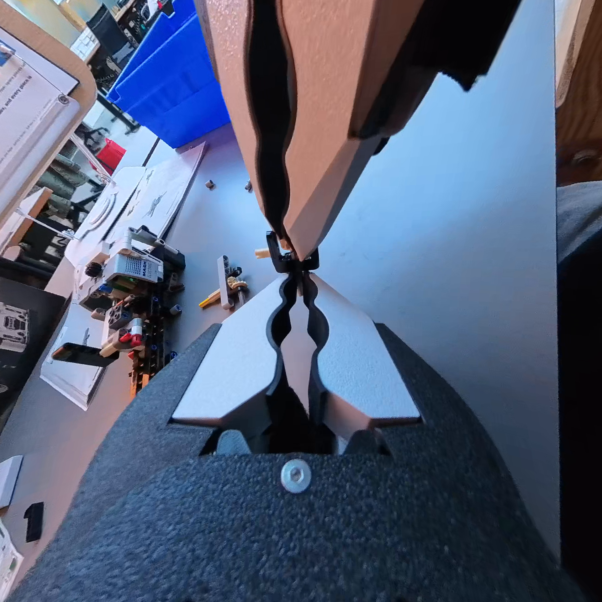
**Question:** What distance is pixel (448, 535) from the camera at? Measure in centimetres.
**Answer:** Pixel (448, 535) sits about 4.3 cm away.

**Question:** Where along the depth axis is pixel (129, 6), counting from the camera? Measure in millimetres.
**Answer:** Roughly 3260 mm from the viewpoint.

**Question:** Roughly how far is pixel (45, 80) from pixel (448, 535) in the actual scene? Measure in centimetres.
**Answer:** About 61.1 cm.

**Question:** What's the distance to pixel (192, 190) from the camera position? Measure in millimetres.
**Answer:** It's roughly 350 mm from the lens.

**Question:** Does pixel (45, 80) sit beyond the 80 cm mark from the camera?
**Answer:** No

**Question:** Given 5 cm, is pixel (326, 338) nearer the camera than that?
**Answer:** No

